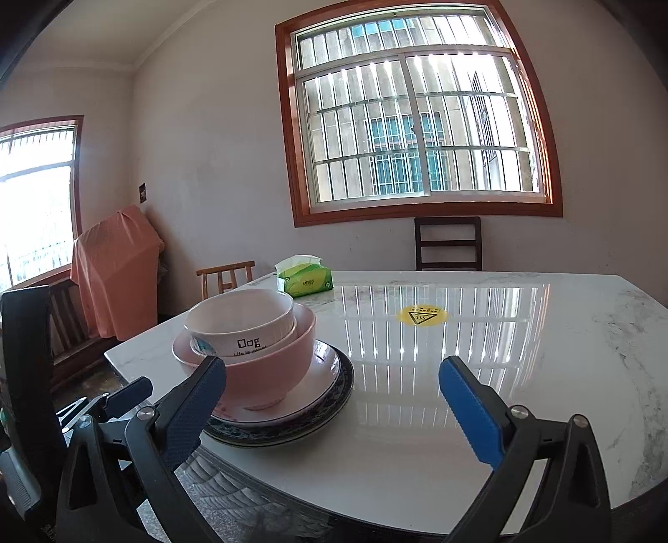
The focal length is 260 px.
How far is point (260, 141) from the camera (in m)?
1.422
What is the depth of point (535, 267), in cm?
103.7
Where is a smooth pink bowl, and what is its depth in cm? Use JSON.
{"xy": [258, 383], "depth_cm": 19.0}
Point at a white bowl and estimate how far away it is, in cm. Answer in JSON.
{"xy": [251, 313], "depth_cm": 28.3}
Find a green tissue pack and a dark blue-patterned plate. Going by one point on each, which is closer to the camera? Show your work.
Green tissue pack: pixel (302, 276), depth ≈ 65.1 cm
Dark blue-patterned plate: pixel (265, 436), depth ≈ 19.3 cm
Comparison: 19.3 < 65.1
Closer to the camera: dark blue-patterned plate
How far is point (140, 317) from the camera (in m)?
1.747
